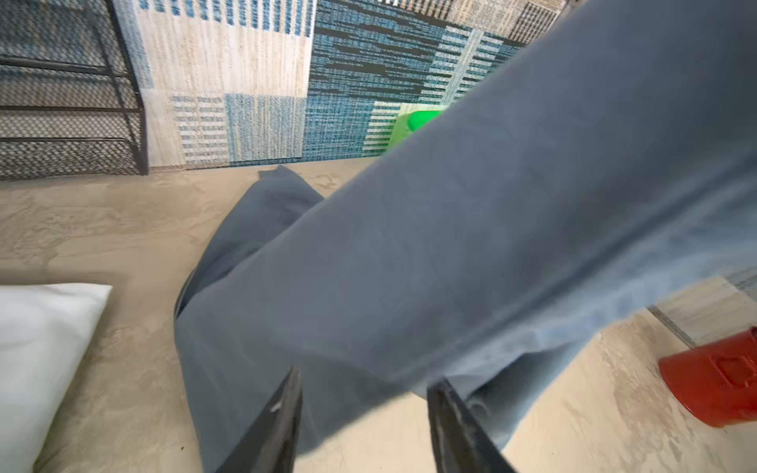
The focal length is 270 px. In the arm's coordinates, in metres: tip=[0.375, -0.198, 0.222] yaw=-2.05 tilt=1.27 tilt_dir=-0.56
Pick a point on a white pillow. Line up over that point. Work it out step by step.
White pillow: pixel (48, 316)
Where the gripper would land: (301, 462)
Gap right in the picture ≈ -0.213 m
Gap up in the picture ≈ 0.073 m
Picture right, in the arm's axes = (cos(yaw), sin(yaw)) = (cos(-2.05), sin(-2.05)) = (-0.461, -0.887)
Picture up, in the arm's axes = (-sin(yaw), cos(yaw)) = (0.887, -0.461)
Move = gap right × picture right + gap up × picture up = -0.213 × (-0.461, -0.887) + 0.073 × (0.887, -0.461) = (0.163, 0.155) m
New position = tip + move = (0.375, -0.198) + (0.163, 0.155) = (0.538, -0.043) m
Distance to move = √(0.163² + 0.155²) = 0.225 m
Lined up to begin with (within 0.02 m)? 0.225 ≥ 0.02, so no
